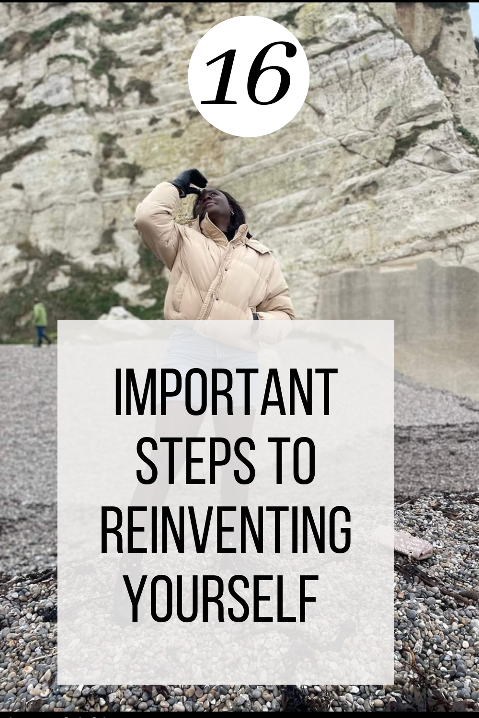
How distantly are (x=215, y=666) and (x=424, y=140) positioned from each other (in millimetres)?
7127

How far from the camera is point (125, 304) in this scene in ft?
56.0

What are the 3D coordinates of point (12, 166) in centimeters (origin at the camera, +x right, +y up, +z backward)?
(-846, 718, -1838)

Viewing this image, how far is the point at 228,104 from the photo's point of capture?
3.20 meters

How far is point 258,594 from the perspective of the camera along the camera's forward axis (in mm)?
2592

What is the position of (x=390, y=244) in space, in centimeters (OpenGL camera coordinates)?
(289, 219, -947)

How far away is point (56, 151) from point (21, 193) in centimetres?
198

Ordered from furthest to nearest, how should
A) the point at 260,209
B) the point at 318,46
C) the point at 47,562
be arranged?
1. the point at 260,209
2. the point at 318,46
3. the point at 47,562

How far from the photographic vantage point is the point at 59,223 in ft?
58.8

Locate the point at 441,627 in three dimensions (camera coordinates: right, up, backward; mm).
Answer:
(1041, -1385, -2545)

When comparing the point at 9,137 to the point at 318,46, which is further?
the point at 9,137

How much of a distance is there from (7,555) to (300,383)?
16.9 ft

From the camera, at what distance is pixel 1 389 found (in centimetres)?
1134

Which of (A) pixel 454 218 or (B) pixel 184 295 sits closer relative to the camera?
(B) pixel 184 295

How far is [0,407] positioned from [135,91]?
13.2 meters

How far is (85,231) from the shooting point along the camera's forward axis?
58.8ft

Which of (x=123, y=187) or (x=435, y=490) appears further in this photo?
(x=123, y=187)

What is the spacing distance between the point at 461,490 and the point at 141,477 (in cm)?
287

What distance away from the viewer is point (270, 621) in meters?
2.55

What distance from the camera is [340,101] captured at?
12391mm

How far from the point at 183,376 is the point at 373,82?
938 cm

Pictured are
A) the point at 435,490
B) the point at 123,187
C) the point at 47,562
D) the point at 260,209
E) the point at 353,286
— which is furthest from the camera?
the point at 123,187

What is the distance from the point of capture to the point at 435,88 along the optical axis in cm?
460
